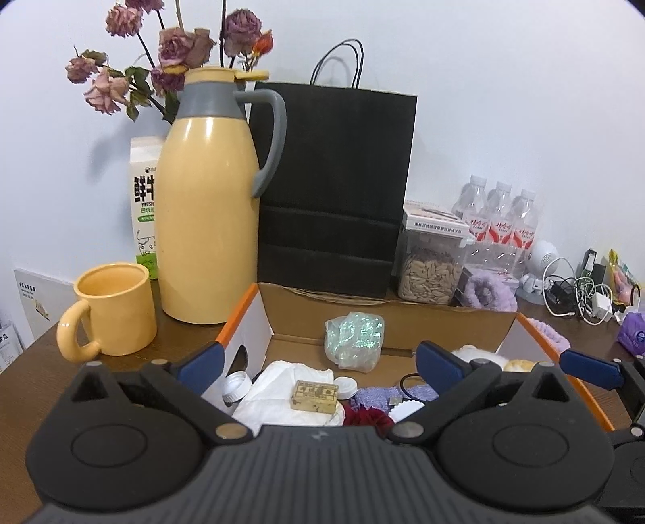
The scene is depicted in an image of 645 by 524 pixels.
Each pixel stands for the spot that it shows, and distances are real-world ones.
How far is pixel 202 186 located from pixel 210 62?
0.24m

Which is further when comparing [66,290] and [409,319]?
[66,290]

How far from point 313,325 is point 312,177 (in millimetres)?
235

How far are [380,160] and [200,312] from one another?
0.33 m

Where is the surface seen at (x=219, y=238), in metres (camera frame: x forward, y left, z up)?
(0.335, 0.117, 0.036)

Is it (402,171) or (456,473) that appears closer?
(456,473)

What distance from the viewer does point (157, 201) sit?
12.66 inches

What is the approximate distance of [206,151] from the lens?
299mm

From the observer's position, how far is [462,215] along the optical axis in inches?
20.71

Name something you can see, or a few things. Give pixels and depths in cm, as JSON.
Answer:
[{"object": "yellow mug", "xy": [113, 310], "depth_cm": 25.7}, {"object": "orange-rimmed cardboard box", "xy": [241, 308], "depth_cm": 27.6}, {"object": "black paper bag", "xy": [335, 190], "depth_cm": 45.5}, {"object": "yellow jug", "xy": [206, 226], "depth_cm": 32.4}, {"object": "seed jar", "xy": [431, 262], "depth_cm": 46.7}, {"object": "small tan printed block", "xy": [315, 396], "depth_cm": 20.1}]

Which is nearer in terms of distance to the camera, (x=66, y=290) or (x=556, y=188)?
(x=556, y=188)

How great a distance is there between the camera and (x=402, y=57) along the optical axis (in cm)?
45.6

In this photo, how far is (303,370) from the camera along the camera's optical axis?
0.778 ft

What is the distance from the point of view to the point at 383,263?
480 millimetres

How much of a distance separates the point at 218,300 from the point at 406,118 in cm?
36.8

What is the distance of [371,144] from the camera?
42.3 cm

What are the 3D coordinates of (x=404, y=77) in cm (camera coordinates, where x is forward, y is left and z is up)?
(47.3, -15.9, 36.3)

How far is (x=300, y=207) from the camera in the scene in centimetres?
47.1
